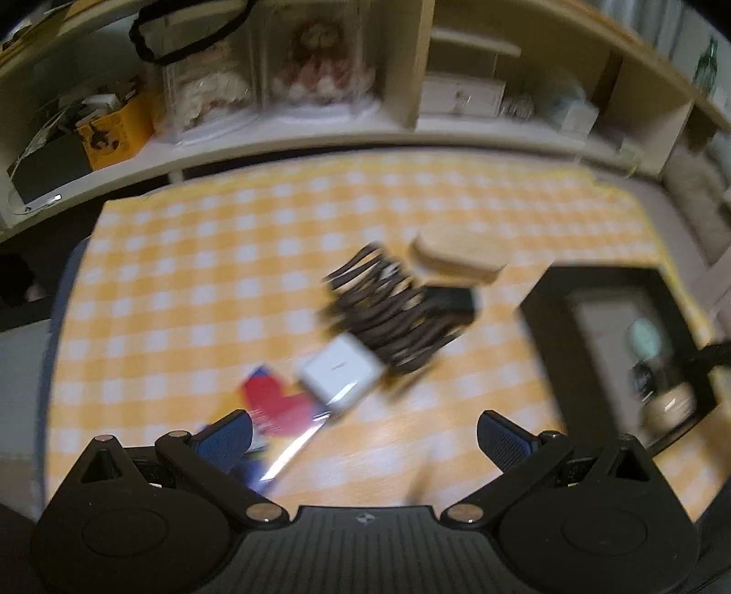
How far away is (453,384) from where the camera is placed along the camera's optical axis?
10.22 inches

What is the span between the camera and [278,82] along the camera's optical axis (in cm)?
40.3

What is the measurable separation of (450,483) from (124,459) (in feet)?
0.685

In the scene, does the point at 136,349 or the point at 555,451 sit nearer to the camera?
the point at 555,451

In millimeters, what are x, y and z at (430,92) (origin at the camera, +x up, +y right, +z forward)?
(379, 104, 433)

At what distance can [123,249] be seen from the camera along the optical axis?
273mm

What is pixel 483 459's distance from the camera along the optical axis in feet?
0.759

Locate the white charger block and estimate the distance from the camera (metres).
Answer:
(340, 371), 0.227 metres

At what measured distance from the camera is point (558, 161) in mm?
493

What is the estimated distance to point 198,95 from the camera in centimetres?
35.8

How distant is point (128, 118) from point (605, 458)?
617 mm

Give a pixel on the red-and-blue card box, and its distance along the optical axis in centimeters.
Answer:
[273, 406], 21.6 centimeters

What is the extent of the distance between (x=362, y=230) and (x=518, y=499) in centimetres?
28.9

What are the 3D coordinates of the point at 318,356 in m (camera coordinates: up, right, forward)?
(-0.016, -0.031, 0.231)

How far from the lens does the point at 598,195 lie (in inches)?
15.84

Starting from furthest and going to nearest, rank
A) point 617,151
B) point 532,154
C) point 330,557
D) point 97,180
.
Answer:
point 617,151
point 532,154
point 97,180
point 330,557

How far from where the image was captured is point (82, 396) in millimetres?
199

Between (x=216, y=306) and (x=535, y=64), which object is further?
(x=535, y=64)

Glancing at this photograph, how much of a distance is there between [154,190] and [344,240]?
0.301m
